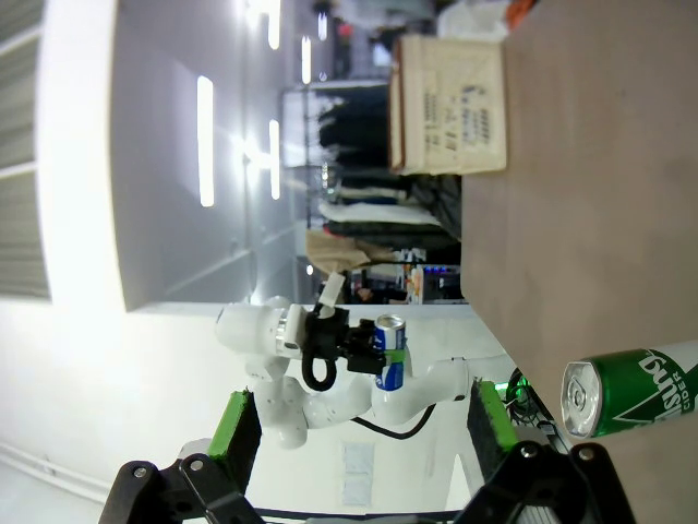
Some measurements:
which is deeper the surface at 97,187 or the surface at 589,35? The surface at 97,187.
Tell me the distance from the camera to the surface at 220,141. 3.11 meters.
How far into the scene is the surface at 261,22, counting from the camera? 3.50 meters.
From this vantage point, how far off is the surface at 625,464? 0.29 meters.
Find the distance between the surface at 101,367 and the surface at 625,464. 2.44 meters.
